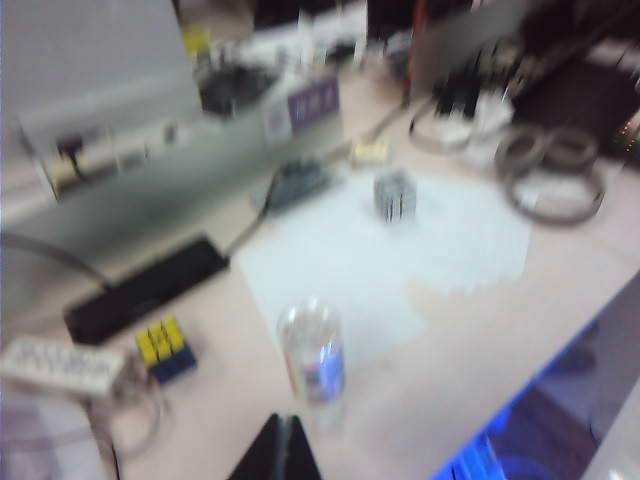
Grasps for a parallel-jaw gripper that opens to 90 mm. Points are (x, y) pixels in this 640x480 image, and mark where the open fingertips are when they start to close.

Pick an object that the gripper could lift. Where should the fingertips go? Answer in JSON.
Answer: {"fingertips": [[140, 366], [194, 337]]}

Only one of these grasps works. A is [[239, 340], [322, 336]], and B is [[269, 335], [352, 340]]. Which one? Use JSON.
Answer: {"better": "B", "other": "finger_hits_object"}

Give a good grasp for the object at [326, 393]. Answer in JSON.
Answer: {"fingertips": [[273, 352], [349, 331]]}

